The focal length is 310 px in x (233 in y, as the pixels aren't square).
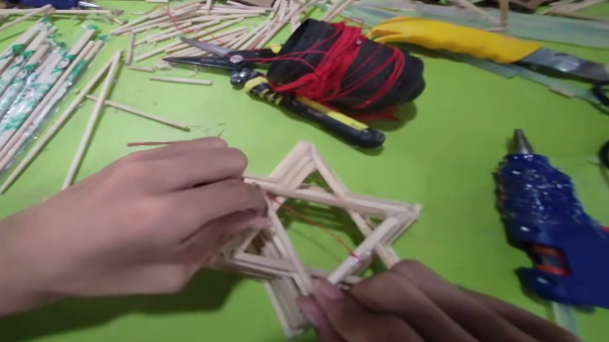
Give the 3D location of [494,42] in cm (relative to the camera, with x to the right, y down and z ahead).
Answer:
(14.7, -13.7, 28.9)

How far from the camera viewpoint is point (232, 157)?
14.8 cm

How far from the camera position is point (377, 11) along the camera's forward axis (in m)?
0.304

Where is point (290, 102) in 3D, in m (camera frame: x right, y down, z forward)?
(-0.008, -0.068, 0.247)

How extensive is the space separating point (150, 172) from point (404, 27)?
0.272 metres

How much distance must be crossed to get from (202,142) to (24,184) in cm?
16.7

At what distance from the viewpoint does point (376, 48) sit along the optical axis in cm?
21.2

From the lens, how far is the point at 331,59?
19.7 centimetres

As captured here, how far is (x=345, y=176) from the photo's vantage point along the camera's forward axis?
0.846ft

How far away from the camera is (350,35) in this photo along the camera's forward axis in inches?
7.74

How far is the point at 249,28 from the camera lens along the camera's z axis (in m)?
0.274

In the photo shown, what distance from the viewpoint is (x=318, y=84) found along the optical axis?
0.688 feet

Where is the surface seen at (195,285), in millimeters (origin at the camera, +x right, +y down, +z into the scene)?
(-69, 94, 215)

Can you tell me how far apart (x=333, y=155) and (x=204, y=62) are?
0.146 metres

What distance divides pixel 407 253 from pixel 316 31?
0.622 ft

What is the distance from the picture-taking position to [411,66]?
0.228m
